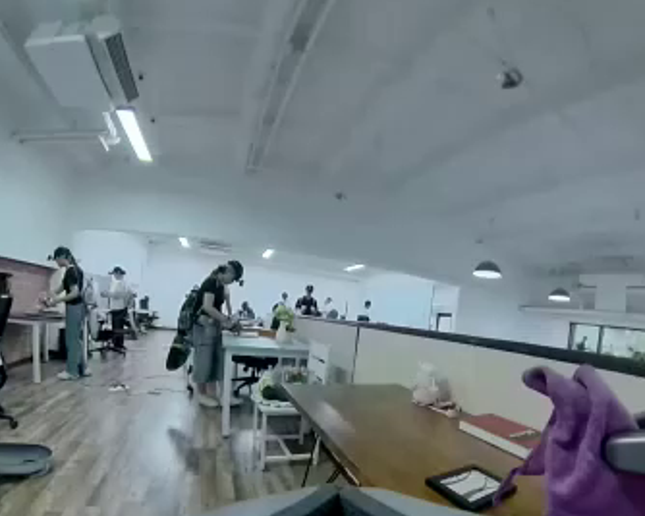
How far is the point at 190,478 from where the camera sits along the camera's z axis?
1.291m

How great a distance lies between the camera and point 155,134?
12.754 feet

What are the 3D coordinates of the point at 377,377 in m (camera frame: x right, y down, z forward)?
(0.312, 0.657, 1.501)

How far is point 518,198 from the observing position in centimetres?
444.7

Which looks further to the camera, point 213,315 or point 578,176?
point 578,176

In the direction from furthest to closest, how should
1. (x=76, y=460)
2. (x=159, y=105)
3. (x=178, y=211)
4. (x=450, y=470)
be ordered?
1. (x=178, y=211)
2. (x=159, y=105)
3. (x=76, y=460)
4. (x=450, y=470)

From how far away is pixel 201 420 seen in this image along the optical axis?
2.175m

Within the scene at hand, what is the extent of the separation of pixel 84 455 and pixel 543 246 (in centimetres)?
728.1

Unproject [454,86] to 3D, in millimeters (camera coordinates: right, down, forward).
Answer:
(1363, -1916, 2943)

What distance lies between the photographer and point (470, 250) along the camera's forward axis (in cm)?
567.3

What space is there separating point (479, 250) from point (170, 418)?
6055 millimetres

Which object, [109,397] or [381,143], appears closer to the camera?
[109,397]

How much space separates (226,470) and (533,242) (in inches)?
249.22

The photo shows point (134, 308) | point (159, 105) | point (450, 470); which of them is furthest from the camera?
point (134, 308)

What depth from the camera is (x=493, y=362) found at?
2.837ft

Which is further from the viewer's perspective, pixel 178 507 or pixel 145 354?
pixel 145 354

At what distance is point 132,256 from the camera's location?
5.228 meters

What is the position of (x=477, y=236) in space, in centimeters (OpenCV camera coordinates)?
(318.4, -56.3, 574.3)

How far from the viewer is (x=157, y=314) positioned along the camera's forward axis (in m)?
5.610

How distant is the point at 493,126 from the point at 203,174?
421.6cm

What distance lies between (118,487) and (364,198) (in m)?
5.184

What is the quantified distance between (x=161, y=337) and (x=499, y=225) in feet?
23.435

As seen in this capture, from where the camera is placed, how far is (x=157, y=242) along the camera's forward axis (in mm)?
5657
